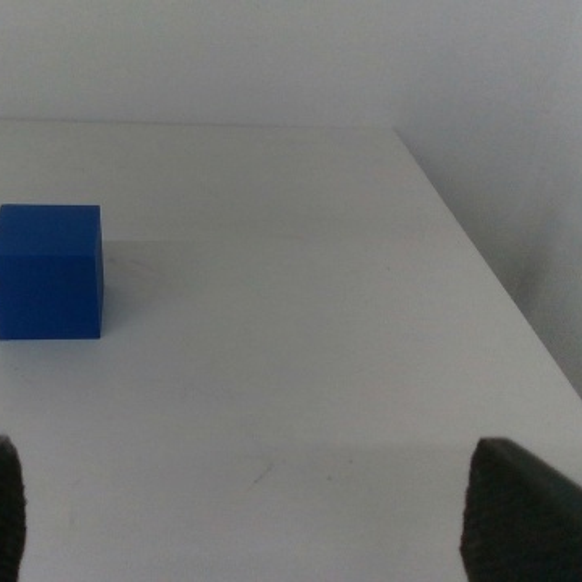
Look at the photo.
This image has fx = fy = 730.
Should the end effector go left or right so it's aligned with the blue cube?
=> Left.
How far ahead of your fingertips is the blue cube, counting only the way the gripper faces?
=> 23.7 centimeters.
